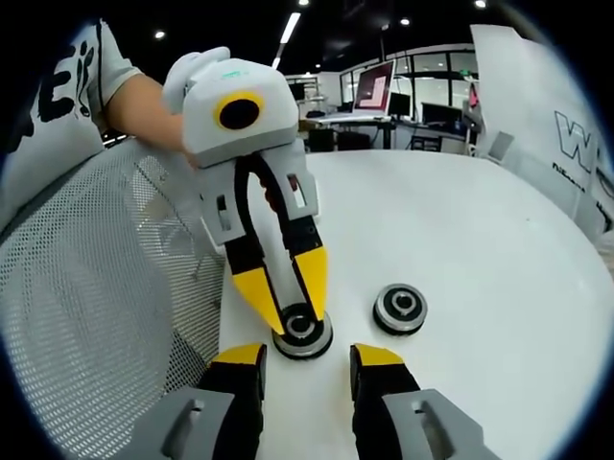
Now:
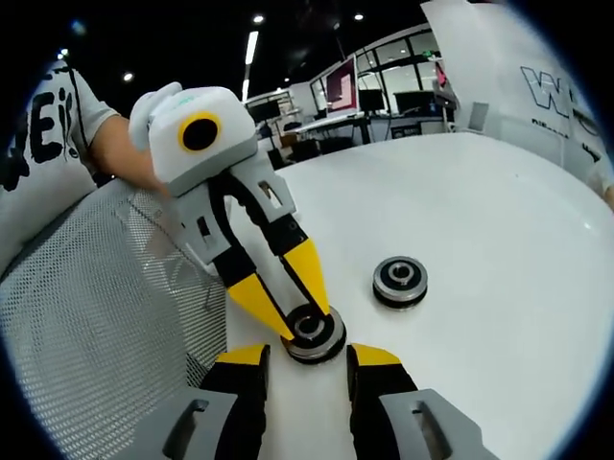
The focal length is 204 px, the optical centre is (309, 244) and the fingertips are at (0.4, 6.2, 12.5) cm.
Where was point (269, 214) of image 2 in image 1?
[290, 210]
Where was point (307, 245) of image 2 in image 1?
[320, 253]
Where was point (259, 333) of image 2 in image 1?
[254, 327]
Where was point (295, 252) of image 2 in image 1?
[306, 257]
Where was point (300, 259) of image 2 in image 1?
[310, 266]
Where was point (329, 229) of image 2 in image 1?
[340, 232]
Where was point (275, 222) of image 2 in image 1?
[295, 221]
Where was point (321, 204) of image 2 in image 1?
[337, 206]
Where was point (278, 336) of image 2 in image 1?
[270, 329]
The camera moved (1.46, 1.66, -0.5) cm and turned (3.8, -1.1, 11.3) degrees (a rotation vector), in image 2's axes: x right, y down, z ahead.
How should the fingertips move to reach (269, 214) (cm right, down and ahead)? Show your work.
Match in image 1: (290, 210)
Lens distortion: small
Without the rotation = (290, 210) rotated by (-3.8, 1.1, -11.3) degrees = (289, 228)
Shift in x = 289 - 269 = 20 px
Pixels from centre = 289 - 309 = -20 px
Depth = (focal length * move right - pixels from centre * move ahead) / shift = (204 * 1.46 - (-20) * (-0.5)) / 20 = (297.84 - 10) / 20 = 287.84 / 20 = 14.4 cm
Right of the camera = (x - centre x) * depth / focal length = (269 - 309) * 14.4 / 204 = -2.8 cm
Down from the camera = (y - centre y) * depth / focal length = (214 - 244) * 14.4 / 204 = -2.1 cm
From the fingertips = (right, down, depth) - fingertips = (-2.8, -2.1, 14.4) - (0.4, 6.2, 12.5) = (-3.2, -8.3, 1.9) cm
Would the fingertips close on that exact spot? no
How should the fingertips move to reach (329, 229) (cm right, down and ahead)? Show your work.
Match in image 1: (340, 232)
Lens distortion: small
Without the rotation = (340, 232) rotated by (-3.8, 1.1, -11.3) degrees = (342, 239)
Shift in x = 342 - 329 = 13 px
Pixels from centre = 342 - 309 = 33 px
Depth = (focal length * move right - pixels from centre * move ahead) / shift = (204 * 1.46 - 33 * (-0.5)) / 13 = (297.84 - (-16.5)) / 13 = 314.34 / 13 = 24.2 cm
Right of the camera = (x - centre x) * depth / focal length = (329 - 309) * 24.2 / 204 = 2.4 cm
Down from the camera = (y - centre y) * depth / focal length = (229 - 244) * 24.2 / 204 = -1.8 cm
From the fingertips = (right, down, depth) - fingertips = (2.4, -1.8, 24.2) - (0.4, 6.2, 12.5) = (2.0, -8.0, 11.7) cm
Would the fingertips close on that exact spot? no
